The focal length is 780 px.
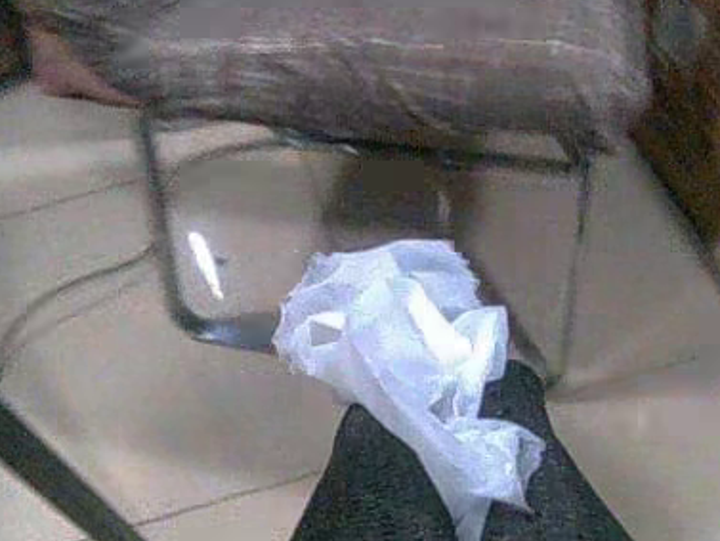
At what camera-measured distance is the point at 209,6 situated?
0.628 meters

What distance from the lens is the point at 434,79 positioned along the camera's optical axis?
55.6 centimetres

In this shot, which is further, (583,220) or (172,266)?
(172,266)

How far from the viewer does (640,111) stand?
0.545m

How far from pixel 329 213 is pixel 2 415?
592mm

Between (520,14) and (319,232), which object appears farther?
(319,232)

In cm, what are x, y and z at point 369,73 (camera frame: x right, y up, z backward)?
(0.7, 14.0, -56.8)

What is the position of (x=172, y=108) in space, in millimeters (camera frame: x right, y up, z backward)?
(-150, 129, -633)

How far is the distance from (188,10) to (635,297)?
57.8cm

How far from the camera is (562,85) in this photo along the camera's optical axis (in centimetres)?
53.1

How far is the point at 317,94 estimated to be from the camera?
58.7 cm

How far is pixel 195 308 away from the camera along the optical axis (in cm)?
94.8

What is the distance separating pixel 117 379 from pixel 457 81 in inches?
21.78

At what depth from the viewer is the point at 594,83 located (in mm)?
527

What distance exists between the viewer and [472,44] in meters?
0.551

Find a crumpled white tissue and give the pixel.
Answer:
[402,335]

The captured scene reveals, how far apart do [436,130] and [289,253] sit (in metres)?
0.439

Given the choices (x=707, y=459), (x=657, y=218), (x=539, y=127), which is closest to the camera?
(x=539, y=127)
